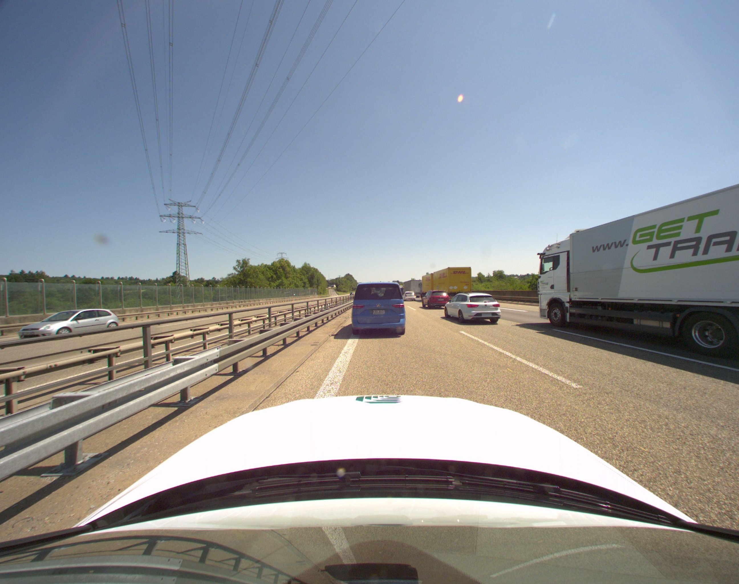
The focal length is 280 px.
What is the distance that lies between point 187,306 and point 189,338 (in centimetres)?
3292

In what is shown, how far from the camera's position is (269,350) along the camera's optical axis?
657 centimetres

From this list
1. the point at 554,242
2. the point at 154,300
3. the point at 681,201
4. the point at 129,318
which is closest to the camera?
the point at 681,201

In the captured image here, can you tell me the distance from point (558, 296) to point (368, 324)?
26.3 ft

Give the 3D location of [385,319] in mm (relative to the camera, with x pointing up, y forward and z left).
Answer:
(-954, 9277, -364)

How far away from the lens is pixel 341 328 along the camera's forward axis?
11.4 m

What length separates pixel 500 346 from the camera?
24.3 feet

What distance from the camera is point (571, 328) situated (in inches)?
415

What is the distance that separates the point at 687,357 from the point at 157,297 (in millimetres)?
38868

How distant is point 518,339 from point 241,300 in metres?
49.2

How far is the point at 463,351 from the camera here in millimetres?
6919

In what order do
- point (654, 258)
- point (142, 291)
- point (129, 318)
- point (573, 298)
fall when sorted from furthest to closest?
point (142, 291) > point (129, 318) > point (573, 298) > point (654, 258)

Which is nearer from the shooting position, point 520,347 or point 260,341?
point 260,341

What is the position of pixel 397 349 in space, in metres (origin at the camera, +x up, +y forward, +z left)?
(-1.53, 7.29, -0.59)

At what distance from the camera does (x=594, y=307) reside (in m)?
9.69

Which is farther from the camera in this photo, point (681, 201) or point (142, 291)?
point (142, 291)

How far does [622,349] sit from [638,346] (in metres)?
0.73

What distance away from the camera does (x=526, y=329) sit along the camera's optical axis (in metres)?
10.5

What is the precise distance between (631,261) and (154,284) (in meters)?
38.6

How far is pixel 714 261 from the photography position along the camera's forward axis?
6065 mm

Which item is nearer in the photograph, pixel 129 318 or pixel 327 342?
pixel 327 342

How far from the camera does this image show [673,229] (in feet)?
22.7

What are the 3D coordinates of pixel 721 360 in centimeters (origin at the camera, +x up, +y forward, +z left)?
(-143, 567, -712)
